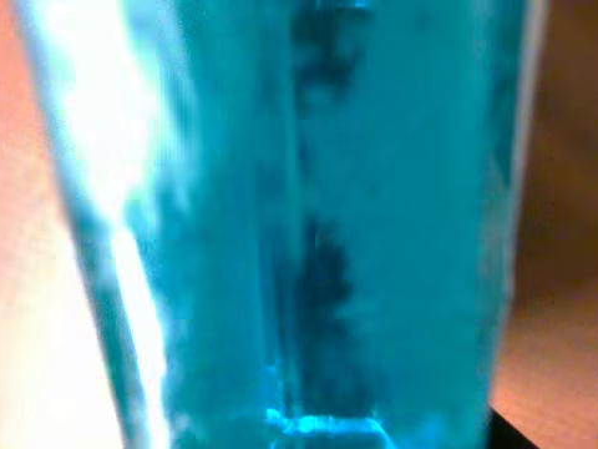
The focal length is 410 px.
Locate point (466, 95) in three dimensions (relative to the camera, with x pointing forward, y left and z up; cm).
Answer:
(7.6, -3.2, 2.5)

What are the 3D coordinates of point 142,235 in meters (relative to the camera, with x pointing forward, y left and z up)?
(0.094, 0.036, -0.002)

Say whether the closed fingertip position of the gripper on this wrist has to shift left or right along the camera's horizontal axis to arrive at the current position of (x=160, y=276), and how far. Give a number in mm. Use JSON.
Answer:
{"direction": "left", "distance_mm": 36}

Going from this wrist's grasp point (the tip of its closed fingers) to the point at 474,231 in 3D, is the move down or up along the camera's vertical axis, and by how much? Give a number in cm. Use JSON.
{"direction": "up", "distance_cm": 3.3}

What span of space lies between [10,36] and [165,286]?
0.198 feet

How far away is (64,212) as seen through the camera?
95 mm

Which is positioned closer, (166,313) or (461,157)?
(461,157)

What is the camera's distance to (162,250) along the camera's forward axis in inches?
3.73

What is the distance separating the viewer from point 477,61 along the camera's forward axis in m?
0.073

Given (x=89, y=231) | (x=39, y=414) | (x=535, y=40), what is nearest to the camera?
(x=535, y=40)

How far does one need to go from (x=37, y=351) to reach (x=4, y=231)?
35 mm

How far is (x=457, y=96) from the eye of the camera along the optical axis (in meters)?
0.076

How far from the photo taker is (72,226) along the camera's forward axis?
96mm

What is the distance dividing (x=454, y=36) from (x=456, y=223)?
37mm

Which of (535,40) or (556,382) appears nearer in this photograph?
(535,40)

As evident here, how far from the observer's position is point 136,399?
0.368 ft

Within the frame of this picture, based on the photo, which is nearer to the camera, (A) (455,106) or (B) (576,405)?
(A) (455,106)

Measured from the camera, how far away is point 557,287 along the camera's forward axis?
0.088 metres

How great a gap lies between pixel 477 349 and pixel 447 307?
1.5cm

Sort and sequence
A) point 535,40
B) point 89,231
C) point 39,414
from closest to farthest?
point 535,40, point 89,231, point 39,414

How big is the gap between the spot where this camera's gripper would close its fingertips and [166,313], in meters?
0.038

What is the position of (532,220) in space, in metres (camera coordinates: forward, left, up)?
(0.083, -0.049, 0.001)

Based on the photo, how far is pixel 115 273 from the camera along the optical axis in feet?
0.327

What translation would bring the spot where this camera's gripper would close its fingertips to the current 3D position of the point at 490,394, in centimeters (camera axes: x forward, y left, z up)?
(0.5, -4.5, -0.8)

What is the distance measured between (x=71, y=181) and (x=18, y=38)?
0.030 metres

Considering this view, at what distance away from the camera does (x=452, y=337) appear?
9.4 centimetres
